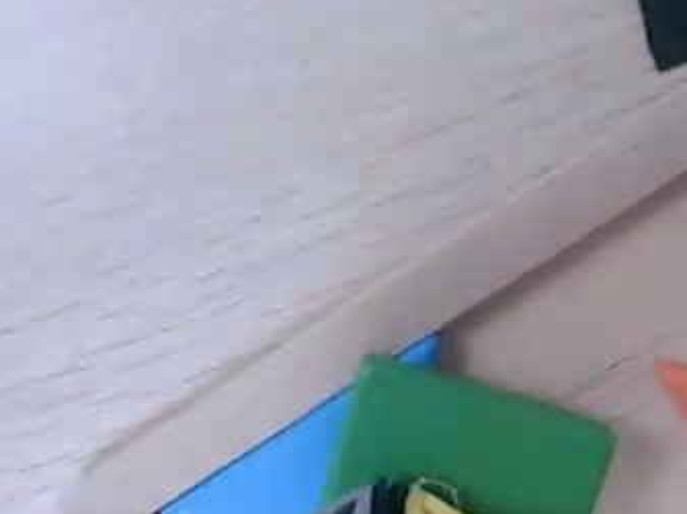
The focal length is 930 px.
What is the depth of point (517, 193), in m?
0.132
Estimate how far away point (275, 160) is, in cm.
13.2
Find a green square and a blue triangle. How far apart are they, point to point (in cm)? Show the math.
Green square: pixel (523, 459), depth ≈ 13.1 cm
Blue triangle: pixel (267, 490), depth ≈ 13.8 cm
Gap in the image plane ≈ 3.8 cm
Depth gap = 13.8 - 13.1 = 0.7 cm
Distance = √(gap in the image plane² + depth gap²) = √(3.8² + 0.7²) = 3.9 cm
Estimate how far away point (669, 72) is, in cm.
13.0
